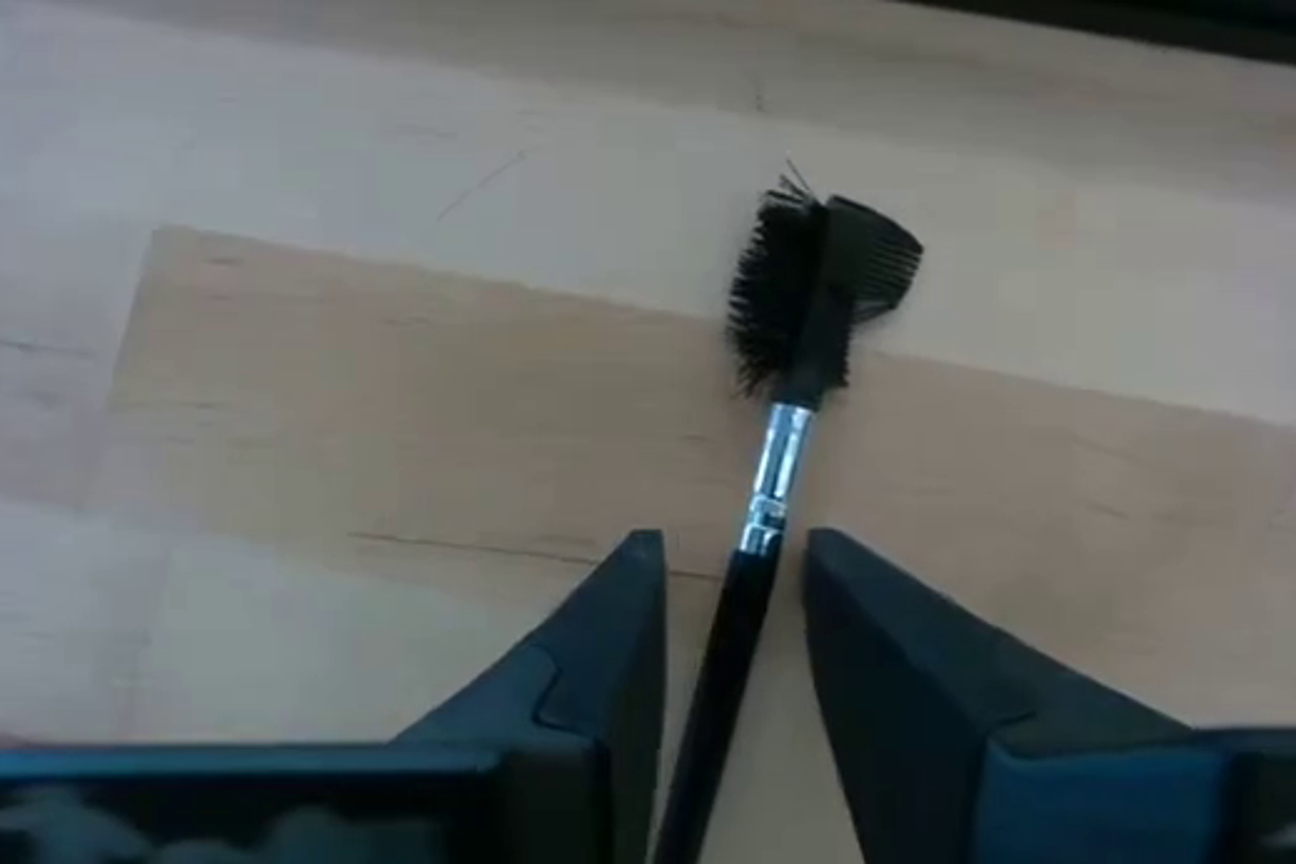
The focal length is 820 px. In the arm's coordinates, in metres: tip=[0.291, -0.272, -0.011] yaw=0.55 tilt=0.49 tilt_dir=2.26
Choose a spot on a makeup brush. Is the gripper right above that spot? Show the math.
Makeup brush: at (782, 418)
Where the gripper would land: (750, 573)
Gap right in the image ≈ 0.004 m
Gap up in the image ≈ 0.021 m
Image right, in the arm's axes = (cos(yaw), sin(yaw)) = (cos(0.55), sin(0.55)) = (0.853, 0.523)
Image up, in the arm's axes = (-sin(yaw), cos(yaw)) = (-0.523, 0.853)
Move = gap right × image right + gap up × image up = 0.004 × (0.853, 0.523) + 0.021 × (-0.523, 0.853) = (-0.008, 0.020) m
Goal = tip + move = (0.291, -0.272) + (-0.008, 0.020) = (0.283, -0.252) m
Distance to move = √((-0.008)² + 0.020²) = 0.022 m
Lined up (within 0.02 m)? 0.022 ≥ 0.02, so no
